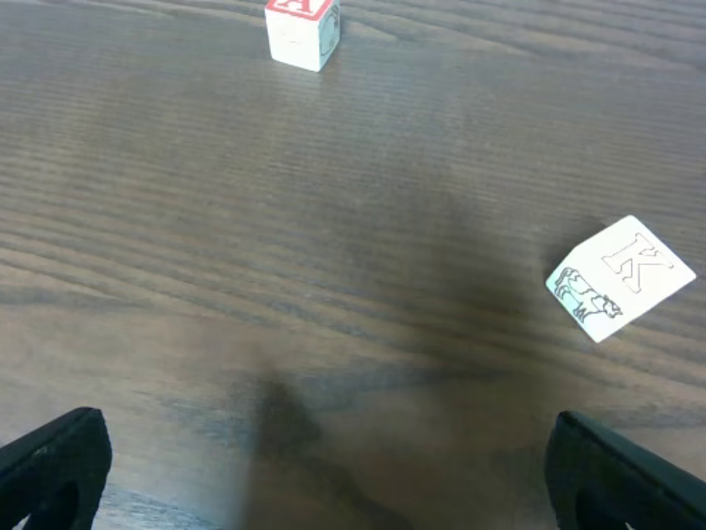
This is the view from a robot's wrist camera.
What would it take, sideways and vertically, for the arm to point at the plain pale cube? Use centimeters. left by 0.8 cm, up by 7.6 cm
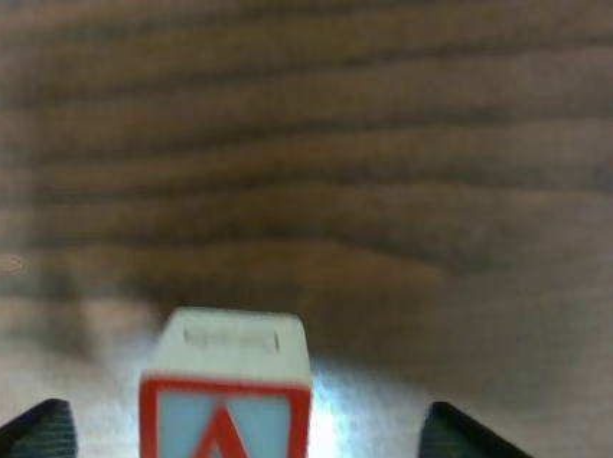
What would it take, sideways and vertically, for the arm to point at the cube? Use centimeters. left by 0.2 cm, up by 1.8 cm
